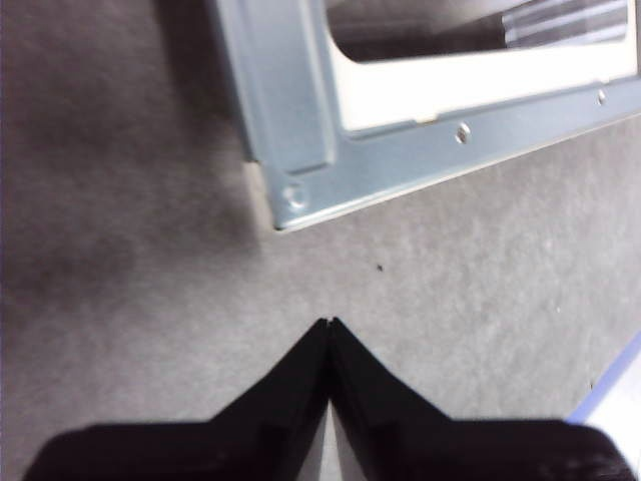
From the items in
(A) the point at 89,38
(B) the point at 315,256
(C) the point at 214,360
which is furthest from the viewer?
(B) the point at 315,256

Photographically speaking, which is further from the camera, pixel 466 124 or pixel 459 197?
pixel 459 197

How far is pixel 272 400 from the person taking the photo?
0.09 metres

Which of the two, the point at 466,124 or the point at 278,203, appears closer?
the point at 278,203

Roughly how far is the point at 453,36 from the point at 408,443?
21.8 cm

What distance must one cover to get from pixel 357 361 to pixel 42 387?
9.0cm

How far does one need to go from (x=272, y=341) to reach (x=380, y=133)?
3.42 inches

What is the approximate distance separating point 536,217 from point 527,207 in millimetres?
13

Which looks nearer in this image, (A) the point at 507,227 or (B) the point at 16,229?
(B) the point at 16,229

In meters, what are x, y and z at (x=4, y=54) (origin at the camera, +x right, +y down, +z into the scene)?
(-0.082, -0.047, 0.115)

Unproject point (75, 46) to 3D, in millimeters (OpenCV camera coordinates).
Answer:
(-69, -53, 125)

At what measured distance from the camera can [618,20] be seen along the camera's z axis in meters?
0.26

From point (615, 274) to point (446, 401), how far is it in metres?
0.23

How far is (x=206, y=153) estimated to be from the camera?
0.493ft

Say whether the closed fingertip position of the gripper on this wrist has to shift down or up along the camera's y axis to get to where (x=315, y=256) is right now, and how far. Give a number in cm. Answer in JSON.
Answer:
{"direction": "up", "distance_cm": 2.4}

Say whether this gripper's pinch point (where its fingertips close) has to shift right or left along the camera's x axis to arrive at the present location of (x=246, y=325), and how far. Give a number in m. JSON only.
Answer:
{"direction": "left", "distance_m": 0.030}

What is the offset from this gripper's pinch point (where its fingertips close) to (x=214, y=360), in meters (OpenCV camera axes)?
(-0.040, 0.012, 0.035)

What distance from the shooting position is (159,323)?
145 mm

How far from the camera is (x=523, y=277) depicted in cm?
28.7

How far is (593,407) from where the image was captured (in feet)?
1.27

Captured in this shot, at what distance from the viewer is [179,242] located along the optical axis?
147 mm

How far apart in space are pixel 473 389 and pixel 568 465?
0.742 feet

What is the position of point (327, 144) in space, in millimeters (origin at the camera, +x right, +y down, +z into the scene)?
(0, -26, 123)

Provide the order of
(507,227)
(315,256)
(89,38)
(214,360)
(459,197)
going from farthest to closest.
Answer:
(507,227)
(459,197)
(315,256)
(214,360)
(89,38)

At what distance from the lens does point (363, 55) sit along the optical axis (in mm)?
190

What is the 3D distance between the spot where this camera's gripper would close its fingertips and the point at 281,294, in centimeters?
5.4

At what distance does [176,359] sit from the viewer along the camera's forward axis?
0.490ft
